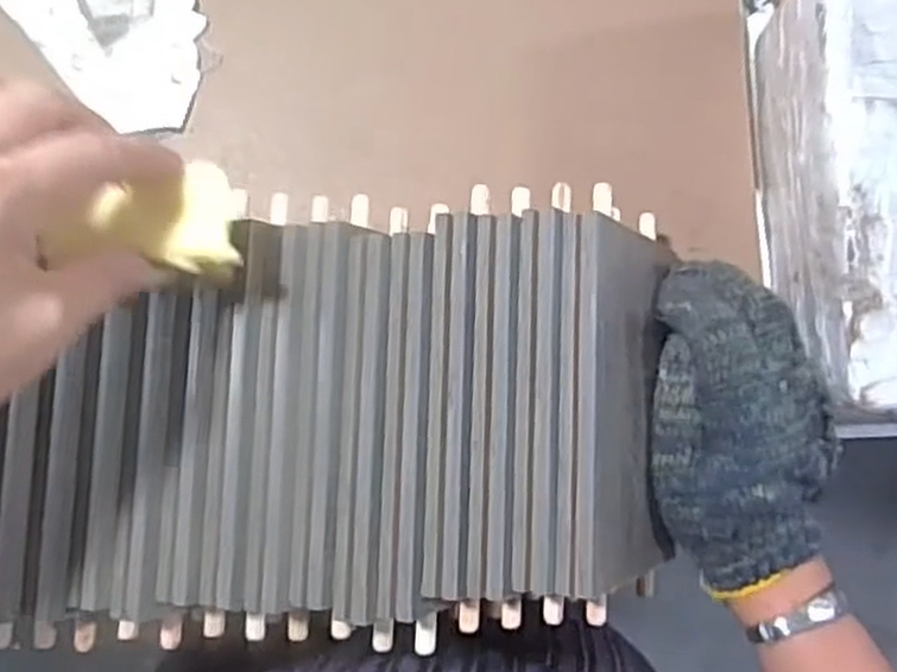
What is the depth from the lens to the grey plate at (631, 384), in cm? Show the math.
Edge pixels: (631, 230), (629, 591)
Actual size parallel to the image plane ~ 16.1 cm
Size in pixels = sqrt((631 - 629)**2 + (591 - 230)**2) = 361 px
Focal length ~ 890 px
Depth = focal length * actual size / size in pixels = 890 * 16.1 / 361 = 39.7 cm
